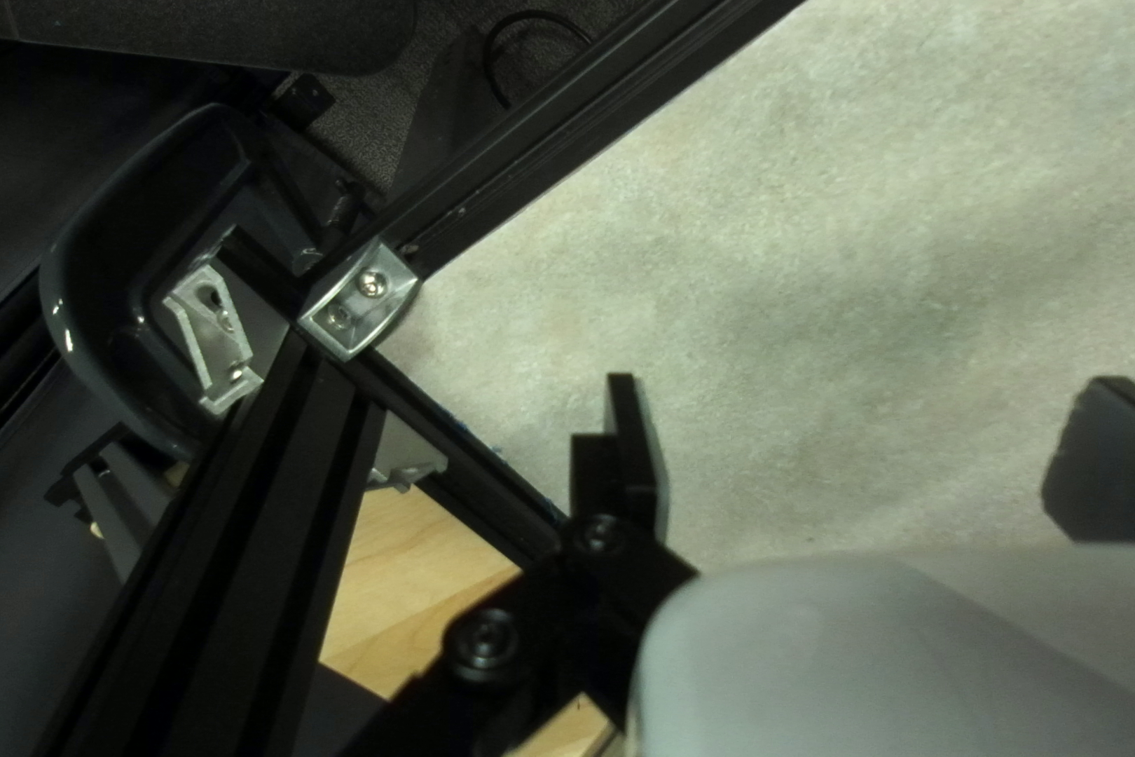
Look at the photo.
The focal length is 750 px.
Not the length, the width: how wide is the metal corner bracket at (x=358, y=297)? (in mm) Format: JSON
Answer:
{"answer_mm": 20}
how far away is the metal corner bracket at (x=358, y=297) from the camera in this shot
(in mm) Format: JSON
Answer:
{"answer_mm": 226}
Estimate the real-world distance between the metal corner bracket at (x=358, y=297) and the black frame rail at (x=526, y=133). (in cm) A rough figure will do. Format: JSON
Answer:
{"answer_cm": 7}
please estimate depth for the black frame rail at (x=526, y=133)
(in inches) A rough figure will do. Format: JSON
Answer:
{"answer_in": 8}
